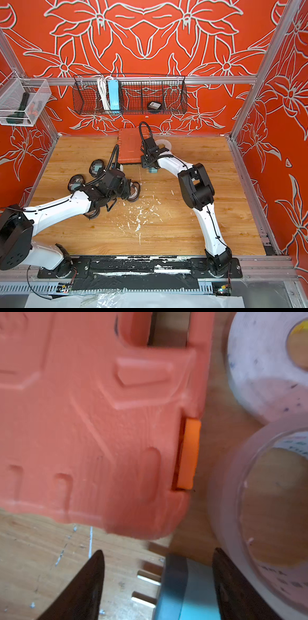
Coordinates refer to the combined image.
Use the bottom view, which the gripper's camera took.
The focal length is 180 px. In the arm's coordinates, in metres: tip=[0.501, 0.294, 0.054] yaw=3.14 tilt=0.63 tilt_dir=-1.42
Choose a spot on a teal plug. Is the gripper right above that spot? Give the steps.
Teal plug: pixel (174, 591)
Going straight down, the gripper lands at: (166, 540)
Error right in the image ≈ 0.007 m
Error up in the image ≈ -0.019 m
Image right, in the arm's axes = (cos(yaw), sin(yaw)) = (cos(3.14), sin(3.14)) = (-1.000, 0.002)
Image up, in the arm's axes = (-sin(yaw), cos(yaw)) = (-0.002, -1.000)
Move = error right × image right + error up × image up = 0.007 × (-1.000, 0.002) + (-0.019) × (-0.002, -1.000) = (-0.007, 0.019) m
Goal = tip + move = (0.501, 0.294) + (-0.007, 0.019) = (0.494, 0.313) m
Length of the move = √((-0.007)² + 0.019²) = 0.02025 m
Lined up (within 0.02 m)? 0.02025 ≥ 0.02, so no
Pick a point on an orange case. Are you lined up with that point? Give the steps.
Orange case: pixel (49, 413)
Going straight down, the gripper lands at: (166, 540)
Error right in the image ≈ -0.054 m
Error up in the image ≈ 0.070 m
Image right, in the arm's axes = (cos(yaw), sin(yaw)) = (cos(3.14), sin(3.14)) = (-1.000, 0.002)
Image up, in the arm's axes = (-sin(yaw), cos(yaw)) = (-0.002, -1.000)
Move = error right × image right + error up × image up = -0.054 × (-1.000, 0.002) + 0.070 × (-0.002, -1.000) = (0.054, -0.070) m
Goal = tip + move = (0.501, 0.294) + (0.054, -0.070) = (0.555, 0.224) m
Length of the move = √(0.054² + (-0.070)²) = 0.088 m
Lined up (within 0.02 m)? 0.088 ≥ 0.02, so no
